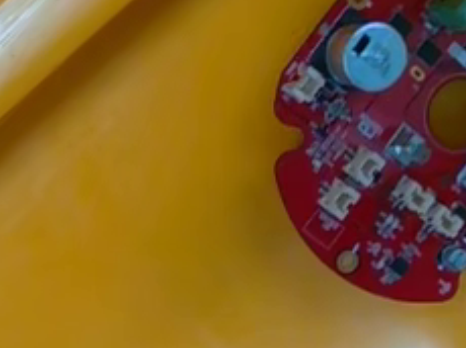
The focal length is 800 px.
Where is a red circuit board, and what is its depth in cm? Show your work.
Pixel: (337, 191)
Edge pixels: (394, 299), (447, 31)
Size in pixels = √((447 - 394)² + (299 - 31)²) = 273 px
Physical size ≈ 7.4 cm
Depth = focal length · physical size / size in pixels = 800 · 7.4 / 273 = 21.7 cm
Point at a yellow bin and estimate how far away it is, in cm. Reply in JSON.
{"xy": [110, 298], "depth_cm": 22.4}
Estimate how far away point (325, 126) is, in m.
0.205
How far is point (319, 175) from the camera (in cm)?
20.8
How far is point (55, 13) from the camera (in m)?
0.136
